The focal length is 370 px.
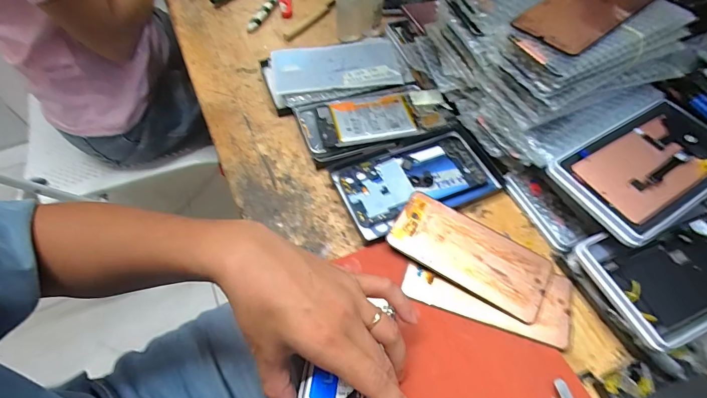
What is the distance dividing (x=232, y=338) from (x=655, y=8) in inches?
23.34

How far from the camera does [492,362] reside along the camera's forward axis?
12.54 inches

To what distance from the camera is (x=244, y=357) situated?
473 millimetres

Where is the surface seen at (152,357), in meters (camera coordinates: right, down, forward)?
(-0.253, 0.200, 0.471)

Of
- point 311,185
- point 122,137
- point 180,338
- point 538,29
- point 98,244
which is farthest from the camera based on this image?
point 122,137

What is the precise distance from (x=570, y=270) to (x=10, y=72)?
141.0cm

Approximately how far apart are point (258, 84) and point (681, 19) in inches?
18.01

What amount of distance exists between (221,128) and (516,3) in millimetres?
355

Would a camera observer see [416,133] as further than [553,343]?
Yes

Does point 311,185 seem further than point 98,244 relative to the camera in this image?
Yes

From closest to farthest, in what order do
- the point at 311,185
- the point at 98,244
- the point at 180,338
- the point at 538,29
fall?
the point at 98,244 < the point at 538,29 < the point at 311,185 < the point at 180,338

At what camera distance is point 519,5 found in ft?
1.264

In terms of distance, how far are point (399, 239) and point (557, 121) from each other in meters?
0.198

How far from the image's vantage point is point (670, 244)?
341 millimetres

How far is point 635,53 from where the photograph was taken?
0.340m

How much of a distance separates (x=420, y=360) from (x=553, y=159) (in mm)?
224

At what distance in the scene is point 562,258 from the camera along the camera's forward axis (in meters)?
0.371

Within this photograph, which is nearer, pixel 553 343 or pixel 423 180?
pixel 553 343

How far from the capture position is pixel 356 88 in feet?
1.562

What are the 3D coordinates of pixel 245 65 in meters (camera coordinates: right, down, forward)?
(-0.150, -0.186, 0.519)

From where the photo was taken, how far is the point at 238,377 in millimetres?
460

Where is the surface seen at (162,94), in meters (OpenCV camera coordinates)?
(-0.357, -0.195, 0.700)

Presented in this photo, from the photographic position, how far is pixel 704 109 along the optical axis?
373 mm
